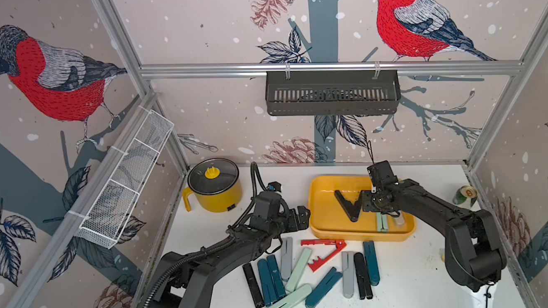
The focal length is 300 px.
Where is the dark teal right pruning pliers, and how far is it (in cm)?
(370, 254), 95.1 cm
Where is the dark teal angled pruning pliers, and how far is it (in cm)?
(333, 275), 91.0 cm
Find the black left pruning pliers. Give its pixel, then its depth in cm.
(250, 276), 90.0 cm
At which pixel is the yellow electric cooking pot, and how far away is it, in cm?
(214, 182), 103.2 cm
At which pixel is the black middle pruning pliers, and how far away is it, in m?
(364, 287), 0.887 m
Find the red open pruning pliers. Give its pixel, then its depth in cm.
(318, 263), 93.9 cm
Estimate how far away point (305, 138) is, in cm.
118.9
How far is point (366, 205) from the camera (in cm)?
92.8
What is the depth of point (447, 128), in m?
1.16
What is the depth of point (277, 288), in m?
0.88
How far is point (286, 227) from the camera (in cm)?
82.6
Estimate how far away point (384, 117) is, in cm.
112.4
